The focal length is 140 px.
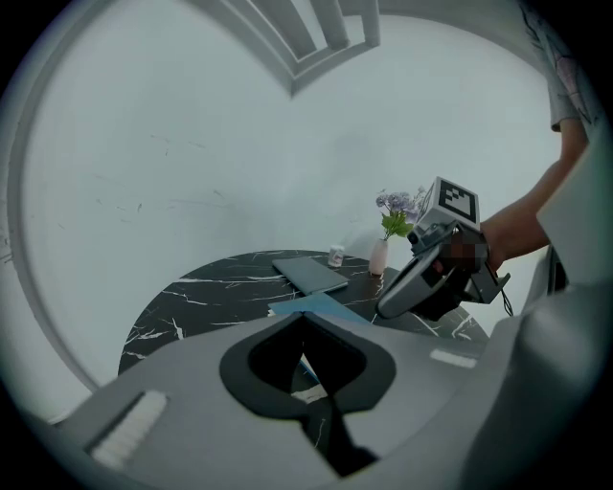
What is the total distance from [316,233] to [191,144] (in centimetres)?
62.3

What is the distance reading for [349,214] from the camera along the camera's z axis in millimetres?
655

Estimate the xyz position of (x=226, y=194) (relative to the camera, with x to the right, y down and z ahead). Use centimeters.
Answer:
(-27.7, -17.1, 46.1)

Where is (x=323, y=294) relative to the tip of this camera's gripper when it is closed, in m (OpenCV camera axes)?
(0.034, 0.065, 0.210)

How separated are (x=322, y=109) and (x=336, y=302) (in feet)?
2.892

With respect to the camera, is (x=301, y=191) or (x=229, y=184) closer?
(x=229, y=184)

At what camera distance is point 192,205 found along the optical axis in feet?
1.162

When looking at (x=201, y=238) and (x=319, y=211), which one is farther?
(x=319, y=211)

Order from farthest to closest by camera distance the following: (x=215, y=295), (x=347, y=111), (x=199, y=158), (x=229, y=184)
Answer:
(x=347, y=111) > (x=229, y=184) > (x=199, y=158) > (x=215, y=295)

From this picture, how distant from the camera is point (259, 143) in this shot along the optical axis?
53.8 cm

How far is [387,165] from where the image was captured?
1.779 ft

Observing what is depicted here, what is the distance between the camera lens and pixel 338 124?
1.911 ft

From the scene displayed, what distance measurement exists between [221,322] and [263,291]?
128mm

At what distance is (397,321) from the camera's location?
0.874 feet

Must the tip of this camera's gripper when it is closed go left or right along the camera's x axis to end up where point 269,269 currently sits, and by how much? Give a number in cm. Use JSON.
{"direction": "left", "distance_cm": 12.2}

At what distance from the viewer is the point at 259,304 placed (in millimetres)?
281

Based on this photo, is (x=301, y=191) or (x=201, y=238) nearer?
(x=201, y=238)

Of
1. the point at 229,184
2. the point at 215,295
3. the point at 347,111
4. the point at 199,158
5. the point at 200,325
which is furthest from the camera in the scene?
the point at 347,111

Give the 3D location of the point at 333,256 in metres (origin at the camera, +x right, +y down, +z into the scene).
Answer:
(0.107, 0.048, 0.525)

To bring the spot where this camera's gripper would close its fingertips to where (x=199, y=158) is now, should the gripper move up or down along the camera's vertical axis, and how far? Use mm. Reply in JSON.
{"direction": "up", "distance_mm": 306}

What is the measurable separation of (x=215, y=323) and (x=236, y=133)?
58.9 centimetres

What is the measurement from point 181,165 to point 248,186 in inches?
10.95

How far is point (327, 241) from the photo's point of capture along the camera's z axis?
72.0 centimetres

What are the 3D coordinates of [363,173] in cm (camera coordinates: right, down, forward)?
(26.6, -31.6, 59.2)

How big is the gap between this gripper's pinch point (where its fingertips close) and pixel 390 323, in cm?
25.7

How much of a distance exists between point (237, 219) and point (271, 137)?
437 millimetres

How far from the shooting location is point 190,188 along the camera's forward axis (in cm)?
33.6
